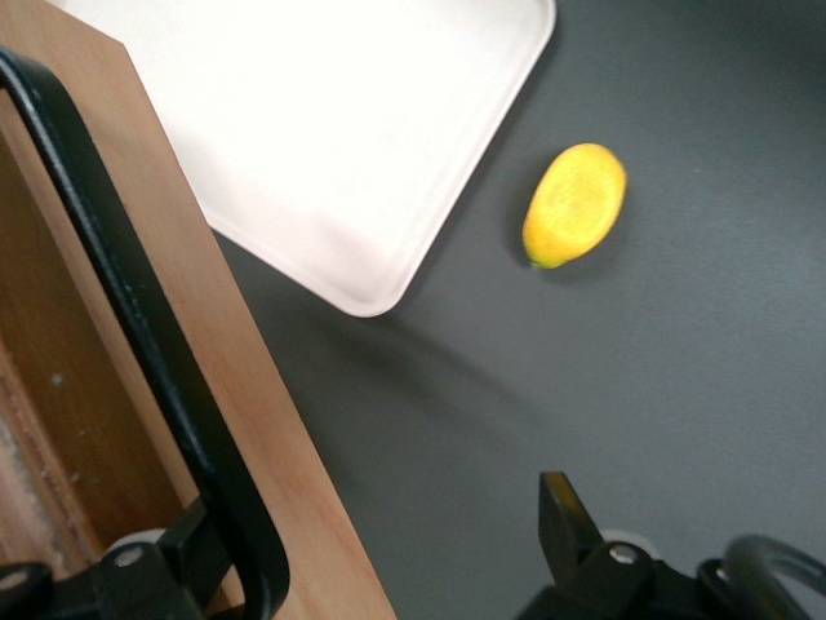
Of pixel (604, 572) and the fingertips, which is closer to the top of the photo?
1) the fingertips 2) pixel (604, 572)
1
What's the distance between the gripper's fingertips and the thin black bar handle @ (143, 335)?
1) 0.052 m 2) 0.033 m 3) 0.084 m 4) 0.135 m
3
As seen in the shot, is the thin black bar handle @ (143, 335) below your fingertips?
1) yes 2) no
2
